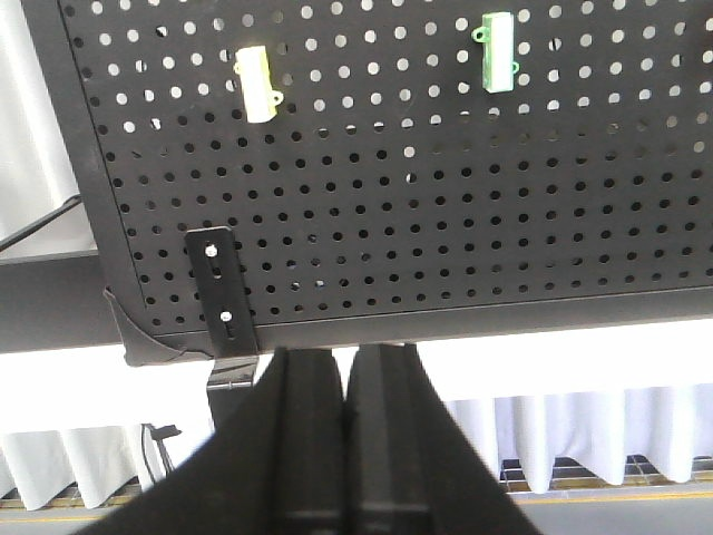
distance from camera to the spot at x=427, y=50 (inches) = 11.8
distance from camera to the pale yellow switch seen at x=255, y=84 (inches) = 11.6
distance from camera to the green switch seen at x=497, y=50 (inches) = 11.0
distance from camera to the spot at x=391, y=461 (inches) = 2.9
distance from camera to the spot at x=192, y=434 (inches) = 27.6
